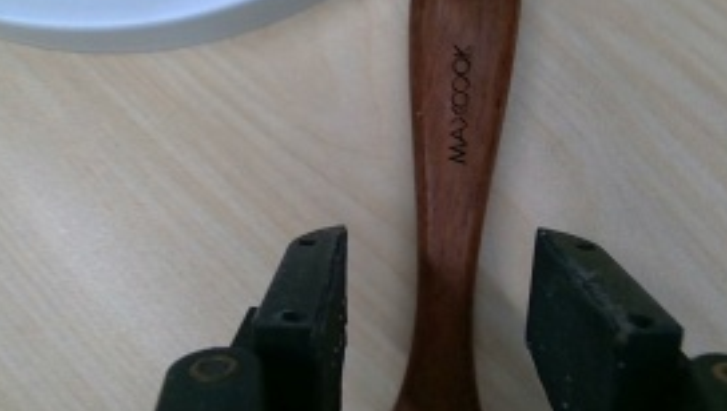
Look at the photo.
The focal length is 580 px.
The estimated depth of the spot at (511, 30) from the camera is 0.13 metres.
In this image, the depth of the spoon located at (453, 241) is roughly 0.12 metres.
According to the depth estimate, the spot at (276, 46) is 0.14 metres from the camera.
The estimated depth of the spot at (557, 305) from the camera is 0.09 metres.
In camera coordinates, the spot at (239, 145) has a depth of 0.14 metres.
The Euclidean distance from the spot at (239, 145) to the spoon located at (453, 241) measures 0.05 metres.
